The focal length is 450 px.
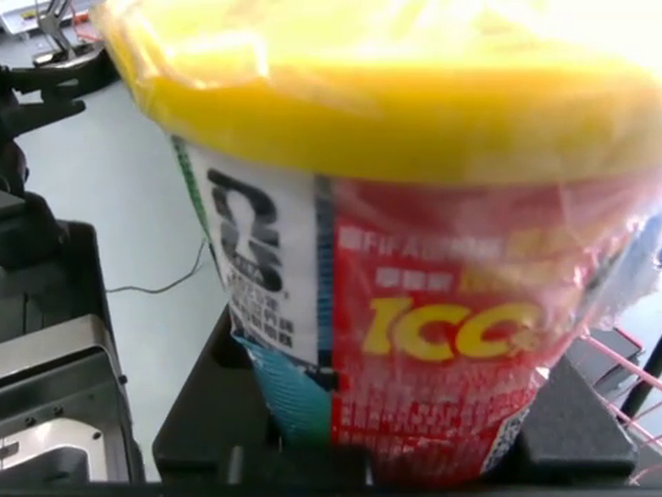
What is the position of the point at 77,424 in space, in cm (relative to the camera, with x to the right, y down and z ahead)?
(-24.4, 17.0, 43.4)

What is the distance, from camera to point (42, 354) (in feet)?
1.560

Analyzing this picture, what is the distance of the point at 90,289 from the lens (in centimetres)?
54.8

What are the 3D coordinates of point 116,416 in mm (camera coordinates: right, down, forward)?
(-215, 168, 451)

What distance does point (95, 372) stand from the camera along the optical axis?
1.571 ft

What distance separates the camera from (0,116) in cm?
42.9

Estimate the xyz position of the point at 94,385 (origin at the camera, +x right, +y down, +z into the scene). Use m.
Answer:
(-0.248, 0.144, 0.474)

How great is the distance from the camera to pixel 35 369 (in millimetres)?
465

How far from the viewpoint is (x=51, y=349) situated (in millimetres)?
480

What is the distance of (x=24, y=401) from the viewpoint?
0.451m

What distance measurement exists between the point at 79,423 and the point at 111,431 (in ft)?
0.103

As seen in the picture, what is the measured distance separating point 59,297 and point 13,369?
0.325 ft

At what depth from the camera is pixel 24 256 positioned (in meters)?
0.541

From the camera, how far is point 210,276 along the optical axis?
1631 millimetres
